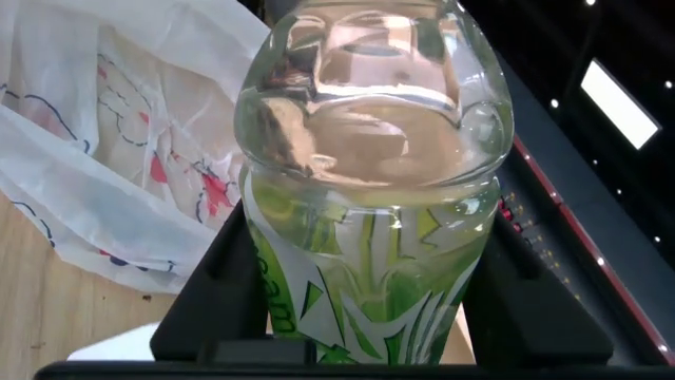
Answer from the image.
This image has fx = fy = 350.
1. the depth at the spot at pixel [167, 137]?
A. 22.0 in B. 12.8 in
B
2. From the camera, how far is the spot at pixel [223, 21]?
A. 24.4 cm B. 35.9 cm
B
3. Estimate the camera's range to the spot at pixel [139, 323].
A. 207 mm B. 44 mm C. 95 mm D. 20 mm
A
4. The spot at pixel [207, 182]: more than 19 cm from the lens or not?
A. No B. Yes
B
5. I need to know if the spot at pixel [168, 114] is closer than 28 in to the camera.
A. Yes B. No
A
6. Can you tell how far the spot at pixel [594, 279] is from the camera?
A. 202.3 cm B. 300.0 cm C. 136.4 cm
A
